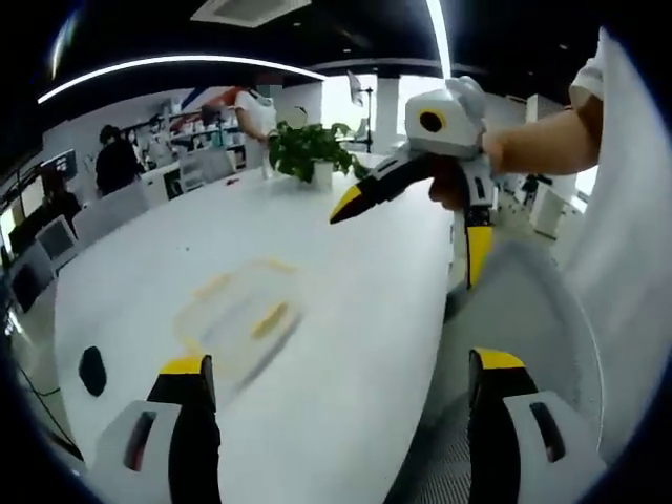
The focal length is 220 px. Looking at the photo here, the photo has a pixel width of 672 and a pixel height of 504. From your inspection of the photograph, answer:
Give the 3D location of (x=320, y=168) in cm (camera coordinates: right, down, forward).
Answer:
(-7.9, -32.1, 80.4)

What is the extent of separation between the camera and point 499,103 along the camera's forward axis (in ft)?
10.652

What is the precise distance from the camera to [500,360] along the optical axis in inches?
2.94

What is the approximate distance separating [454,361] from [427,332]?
0.064 meters

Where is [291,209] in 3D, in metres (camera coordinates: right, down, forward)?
(-0.162, -0.141, 0.700)

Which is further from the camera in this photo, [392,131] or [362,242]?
[392,131]

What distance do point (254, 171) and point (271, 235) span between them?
3.033ft

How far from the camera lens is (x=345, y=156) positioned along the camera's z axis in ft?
2.706

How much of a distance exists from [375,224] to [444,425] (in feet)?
1.701

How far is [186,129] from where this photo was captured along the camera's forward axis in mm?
3483

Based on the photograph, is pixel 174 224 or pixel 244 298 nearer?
pixel 244 298

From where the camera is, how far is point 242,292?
0.368 m

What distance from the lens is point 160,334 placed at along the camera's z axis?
0.857 feet

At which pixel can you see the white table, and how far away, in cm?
(347, 273), 42.7 cm

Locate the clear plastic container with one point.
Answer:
(242, 315)

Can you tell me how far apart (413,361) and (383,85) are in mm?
6100

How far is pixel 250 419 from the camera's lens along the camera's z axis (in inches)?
7.32

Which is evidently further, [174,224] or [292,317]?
[174,224]

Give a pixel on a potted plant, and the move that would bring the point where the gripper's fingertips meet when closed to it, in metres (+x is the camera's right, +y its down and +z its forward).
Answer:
(310,152), offset (-0.115, -0.425, 0.646)

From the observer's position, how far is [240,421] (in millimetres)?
181
